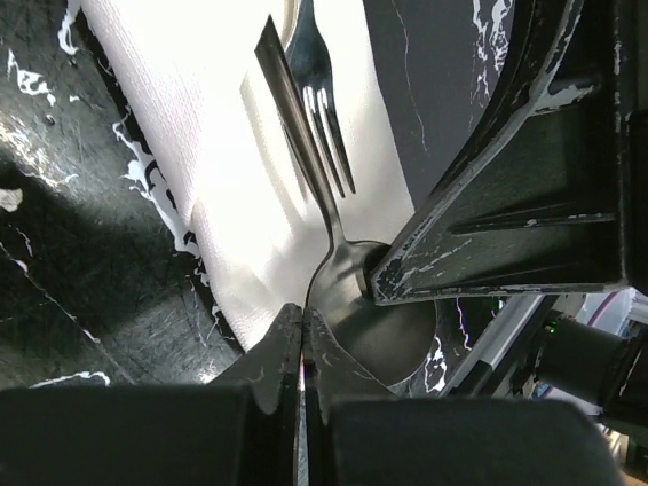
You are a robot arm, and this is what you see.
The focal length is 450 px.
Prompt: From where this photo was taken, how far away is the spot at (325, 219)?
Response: 16.9 cm

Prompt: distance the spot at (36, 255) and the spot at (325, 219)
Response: 9.5 cm

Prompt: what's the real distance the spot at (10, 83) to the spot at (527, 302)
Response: 38.3 cm

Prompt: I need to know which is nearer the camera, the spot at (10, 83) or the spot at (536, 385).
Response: the spot at (10, 83)

